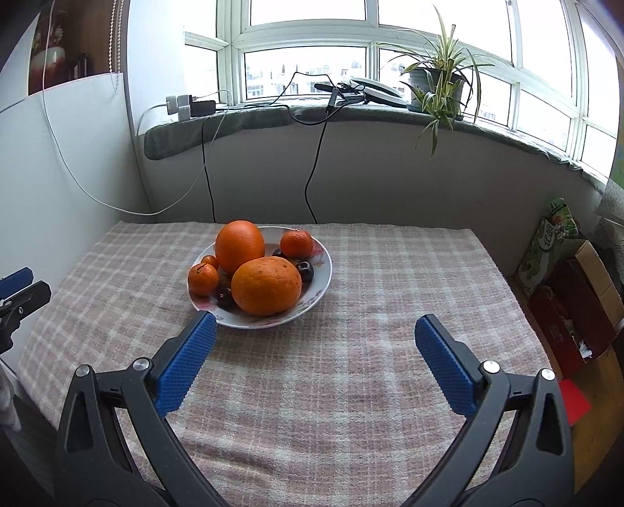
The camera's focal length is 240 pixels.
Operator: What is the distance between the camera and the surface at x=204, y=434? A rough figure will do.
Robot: Roughly 14 cm from the viewpoint.
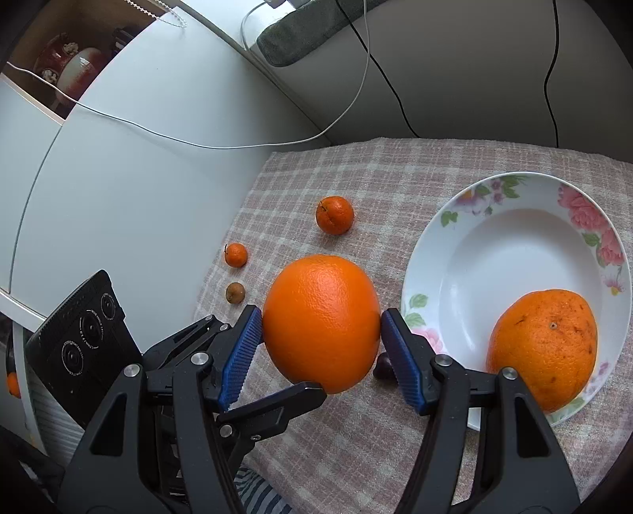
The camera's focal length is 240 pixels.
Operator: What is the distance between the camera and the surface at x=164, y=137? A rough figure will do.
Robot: Roughly 32 cm from the viewpoint.
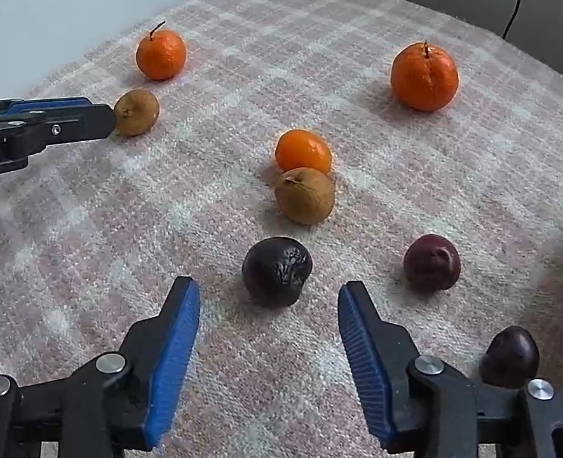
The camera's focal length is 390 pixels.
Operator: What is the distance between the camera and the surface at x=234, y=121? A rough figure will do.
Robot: Roughly 22 cm from the viewpoint.
